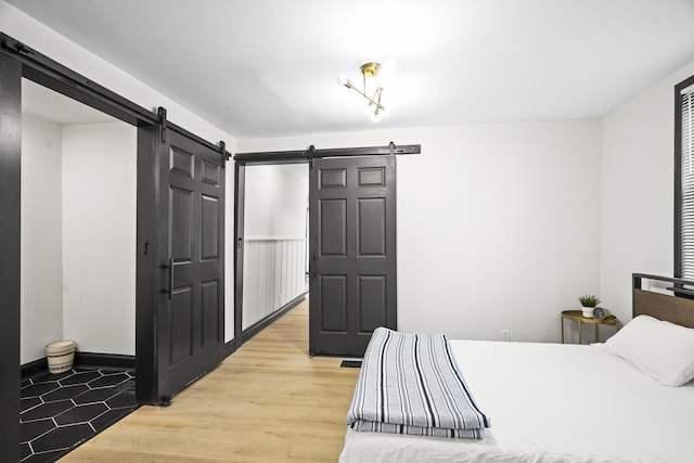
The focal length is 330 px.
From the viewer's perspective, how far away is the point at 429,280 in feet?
12.3

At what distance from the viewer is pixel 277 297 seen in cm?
559

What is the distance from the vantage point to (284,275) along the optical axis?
5.99 m

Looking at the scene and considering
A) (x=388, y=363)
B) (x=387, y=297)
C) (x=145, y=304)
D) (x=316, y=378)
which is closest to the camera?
(x=388, y=363)

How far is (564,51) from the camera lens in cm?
225

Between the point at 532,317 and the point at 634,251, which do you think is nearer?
the point at 634,251

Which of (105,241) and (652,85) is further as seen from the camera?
(105,241)

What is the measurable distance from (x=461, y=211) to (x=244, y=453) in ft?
9.78

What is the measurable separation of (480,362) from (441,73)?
2108mm

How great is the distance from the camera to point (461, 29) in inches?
78.7

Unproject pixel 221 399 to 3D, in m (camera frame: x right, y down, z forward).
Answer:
(-1.04, 1.40, 2.78)

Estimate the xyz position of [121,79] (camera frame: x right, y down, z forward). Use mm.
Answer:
(-1656, -1117, 2461)

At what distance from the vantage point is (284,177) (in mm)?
6004

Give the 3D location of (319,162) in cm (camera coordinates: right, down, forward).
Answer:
(-32, -81, 391)

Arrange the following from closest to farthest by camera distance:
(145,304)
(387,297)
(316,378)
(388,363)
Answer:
1. (388,363)
2. (145,304)
3. (316,378)
4. (387,297)

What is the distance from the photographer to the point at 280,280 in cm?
575

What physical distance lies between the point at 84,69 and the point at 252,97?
1175 millimetres

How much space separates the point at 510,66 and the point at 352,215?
2.05 m

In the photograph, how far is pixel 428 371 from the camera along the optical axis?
2.00 metres

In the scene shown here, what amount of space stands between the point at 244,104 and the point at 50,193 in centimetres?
226

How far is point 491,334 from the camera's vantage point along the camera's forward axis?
3.64 meters

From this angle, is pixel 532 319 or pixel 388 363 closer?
pixel 388 363

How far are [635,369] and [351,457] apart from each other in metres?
1.97
